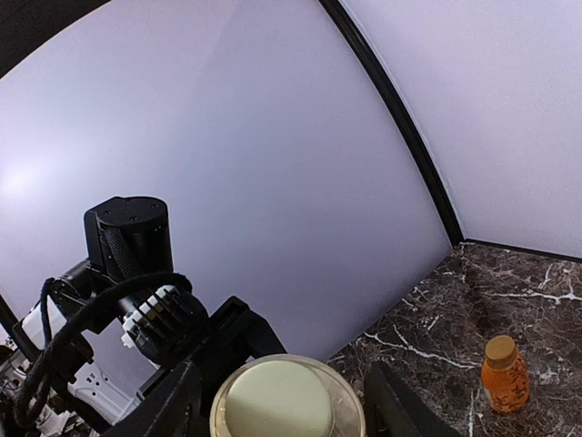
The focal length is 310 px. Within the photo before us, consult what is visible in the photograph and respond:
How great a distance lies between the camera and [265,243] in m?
0.627

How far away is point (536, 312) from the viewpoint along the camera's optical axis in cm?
39.0

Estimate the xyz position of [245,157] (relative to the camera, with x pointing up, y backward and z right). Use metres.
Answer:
(0.121, -0.607, -0.072)

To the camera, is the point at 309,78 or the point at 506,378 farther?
the point at 309,78

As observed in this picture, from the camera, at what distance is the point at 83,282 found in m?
0.241

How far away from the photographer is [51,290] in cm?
24.2

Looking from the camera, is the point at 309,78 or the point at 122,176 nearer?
the point at 122,176

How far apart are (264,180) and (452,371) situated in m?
0.496

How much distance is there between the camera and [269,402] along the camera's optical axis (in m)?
0.074

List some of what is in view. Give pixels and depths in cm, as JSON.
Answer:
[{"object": "cream-white cap", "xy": [277, 401], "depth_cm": 7.4}]

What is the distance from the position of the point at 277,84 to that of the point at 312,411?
63.9 cm

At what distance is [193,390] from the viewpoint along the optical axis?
8.7 centimetres

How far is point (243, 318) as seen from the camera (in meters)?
0.198

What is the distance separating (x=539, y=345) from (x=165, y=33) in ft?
2.913

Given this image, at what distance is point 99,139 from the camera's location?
523 mm

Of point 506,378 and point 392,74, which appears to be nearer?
point 506,378

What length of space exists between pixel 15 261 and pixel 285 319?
0.603m

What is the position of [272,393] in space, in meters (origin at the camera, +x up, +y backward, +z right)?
(-0.048, -0.076, -0.003)
